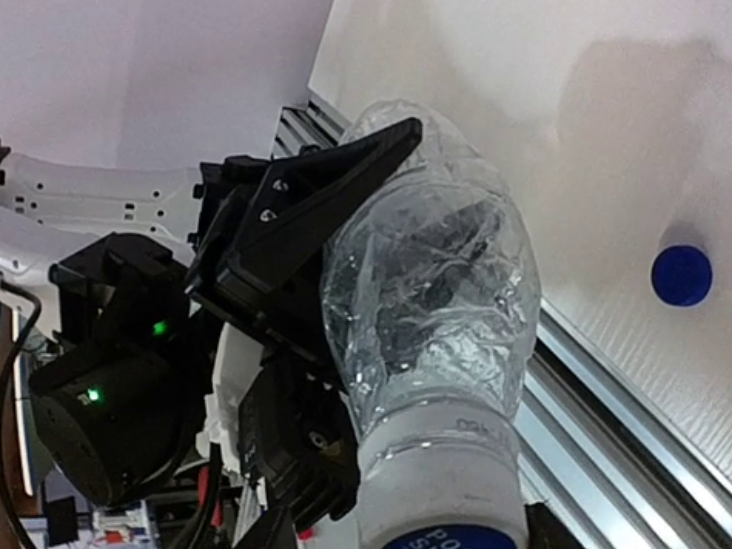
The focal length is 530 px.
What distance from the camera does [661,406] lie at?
237mm

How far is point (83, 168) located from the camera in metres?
0.42

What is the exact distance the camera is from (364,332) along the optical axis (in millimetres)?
127

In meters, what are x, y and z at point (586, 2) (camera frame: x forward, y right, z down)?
(0.273, 0.133, -0.167)

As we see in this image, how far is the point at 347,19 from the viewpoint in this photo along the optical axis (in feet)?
1.80

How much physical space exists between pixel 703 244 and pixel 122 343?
0.945ft

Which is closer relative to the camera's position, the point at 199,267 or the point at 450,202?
the point at 450,202

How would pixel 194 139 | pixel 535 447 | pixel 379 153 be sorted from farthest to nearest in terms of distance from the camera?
pixel 194 139
pixel 535 447
pixel 379 153

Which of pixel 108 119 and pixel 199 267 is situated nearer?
pixel 199 267

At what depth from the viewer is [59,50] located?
1.747 feet

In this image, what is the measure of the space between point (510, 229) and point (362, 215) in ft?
0.17

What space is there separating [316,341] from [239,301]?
3.3cm

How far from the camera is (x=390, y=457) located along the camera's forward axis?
0.09 m

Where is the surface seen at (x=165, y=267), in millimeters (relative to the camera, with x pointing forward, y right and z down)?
(277, -111, -3)

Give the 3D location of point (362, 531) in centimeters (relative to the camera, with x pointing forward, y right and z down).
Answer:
(8.0, -0.1, 4.3)

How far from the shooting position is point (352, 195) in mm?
180

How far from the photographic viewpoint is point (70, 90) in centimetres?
56.7

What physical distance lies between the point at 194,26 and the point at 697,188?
1.966 ft

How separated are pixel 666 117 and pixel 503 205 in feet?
0.52

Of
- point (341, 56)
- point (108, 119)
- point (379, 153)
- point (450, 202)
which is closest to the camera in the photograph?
point (450, 202)

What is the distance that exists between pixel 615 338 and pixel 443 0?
30.7 centimetres

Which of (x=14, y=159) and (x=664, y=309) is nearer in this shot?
(x=664, y=309)

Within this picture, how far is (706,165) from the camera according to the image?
21.5 cm
